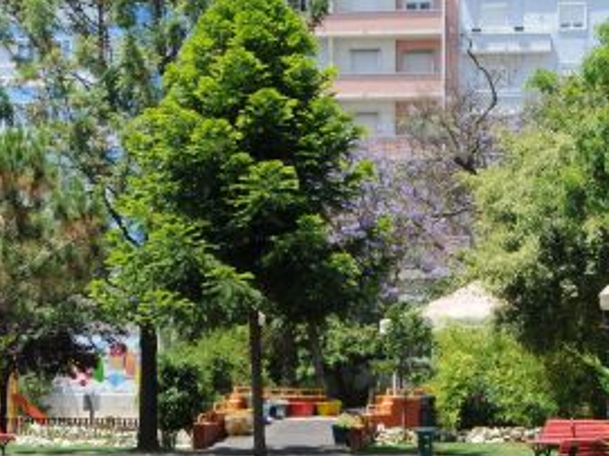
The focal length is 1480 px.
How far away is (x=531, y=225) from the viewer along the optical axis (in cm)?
3089

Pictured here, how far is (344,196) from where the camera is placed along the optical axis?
91.3 feet

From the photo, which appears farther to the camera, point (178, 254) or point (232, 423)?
point (232, 423)

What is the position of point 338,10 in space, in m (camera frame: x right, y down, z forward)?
(1.50, -9.70, 66.01)

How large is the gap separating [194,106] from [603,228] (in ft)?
26.2

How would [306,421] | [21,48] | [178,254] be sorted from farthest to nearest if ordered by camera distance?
[306,421], [21,48], [178,254]

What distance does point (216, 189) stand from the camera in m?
27.5

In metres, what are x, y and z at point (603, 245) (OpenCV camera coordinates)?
(6.00, 0.36, 29.88)

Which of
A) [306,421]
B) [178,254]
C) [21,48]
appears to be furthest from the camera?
[306,421]

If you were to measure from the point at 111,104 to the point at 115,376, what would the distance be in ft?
80.0

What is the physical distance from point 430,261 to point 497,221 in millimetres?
12803

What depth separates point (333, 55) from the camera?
65754 millimetres

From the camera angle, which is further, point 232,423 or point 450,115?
point 450,115

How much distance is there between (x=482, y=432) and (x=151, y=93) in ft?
37.7

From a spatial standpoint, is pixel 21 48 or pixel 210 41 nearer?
pixel 210 41

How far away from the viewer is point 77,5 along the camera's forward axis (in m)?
33.6

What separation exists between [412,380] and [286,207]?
23630 mm

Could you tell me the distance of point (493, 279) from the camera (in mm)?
31146

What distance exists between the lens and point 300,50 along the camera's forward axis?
2815 centimetres

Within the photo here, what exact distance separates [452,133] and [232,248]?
2084 cm

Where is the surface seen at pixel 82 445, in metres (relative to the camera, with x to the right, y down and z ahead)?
(-5.08, 4.98, 33.69)

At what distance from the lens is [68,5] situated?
3358 cm

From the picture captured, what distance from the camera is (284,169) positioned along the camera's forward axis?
2630cm
